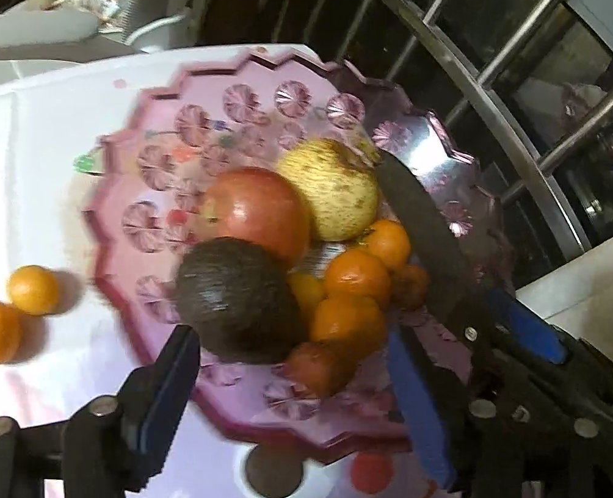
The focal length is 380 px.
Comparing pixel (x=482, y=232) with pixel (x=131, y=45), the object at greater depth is pixel (x=131, y=45).
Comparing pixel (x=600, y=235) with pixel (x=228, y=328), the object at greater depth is pixel (x=600, y=235).
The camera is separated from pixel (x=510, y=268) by 24 centimeters.
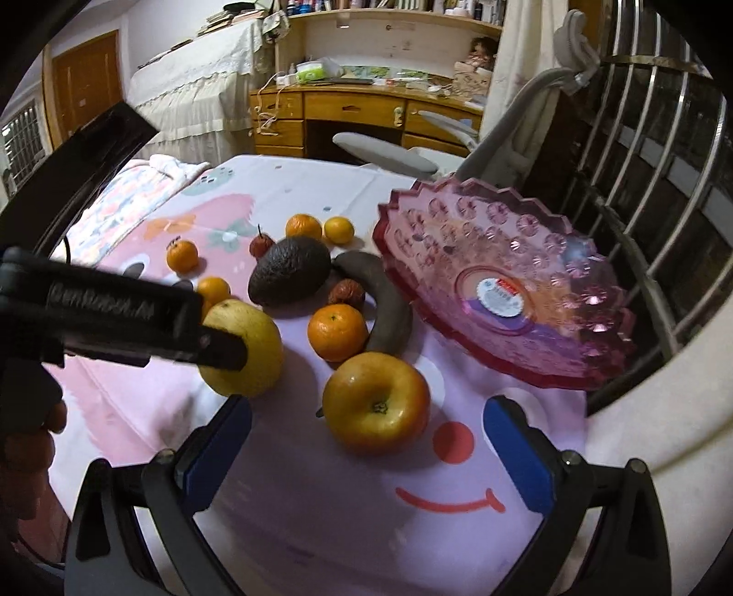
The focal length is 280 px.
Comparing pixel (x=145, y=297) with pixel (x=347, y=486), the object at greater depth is pixel (x=347, y=486).
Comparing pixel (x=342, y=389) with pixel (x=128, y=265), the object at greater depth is pixel (x=128, y=265).
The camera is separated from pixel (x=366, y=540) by 14 centimeters.
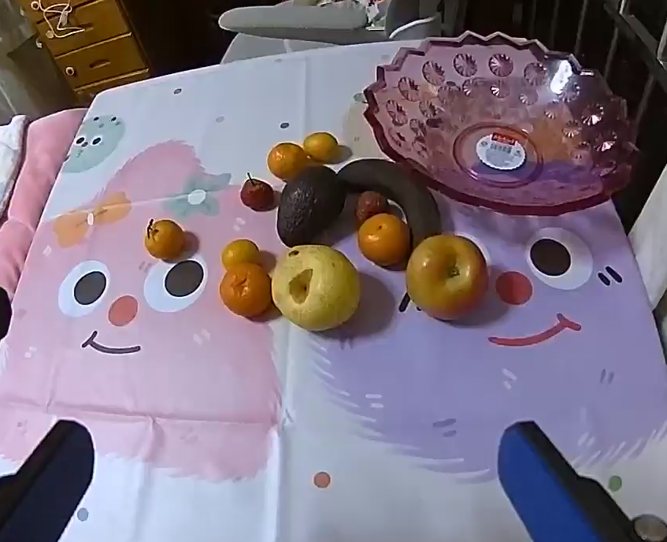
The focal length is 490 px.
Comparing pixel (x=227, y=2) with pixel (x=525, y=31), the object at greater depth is pixel (x=227, y=2).
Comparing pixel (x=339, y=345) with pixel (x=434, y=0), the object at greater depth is pixel (x=434, y=0).
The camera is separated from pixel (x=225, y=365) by 40 centimeters.
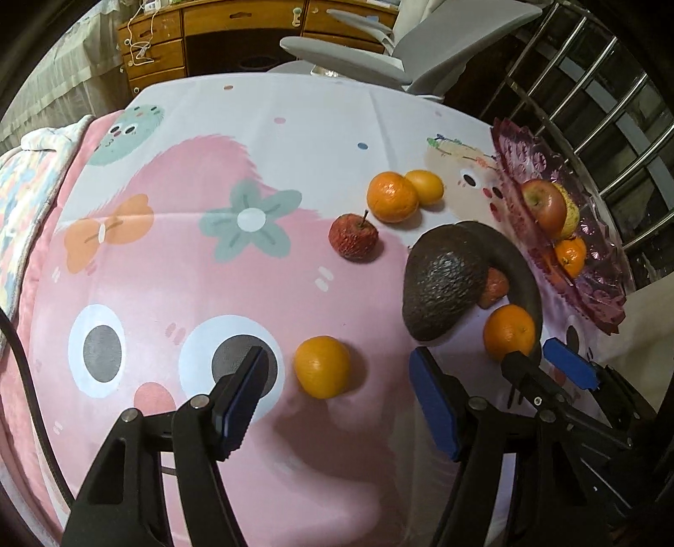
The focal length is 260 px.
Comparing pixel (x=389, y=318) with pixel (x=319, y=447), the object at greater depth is pixel (x=389, y=318).
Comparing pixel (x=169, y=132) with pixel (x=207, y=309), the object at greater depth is pixel (x=169, y=132).
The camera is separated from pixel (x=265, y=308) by 16 centimeters.
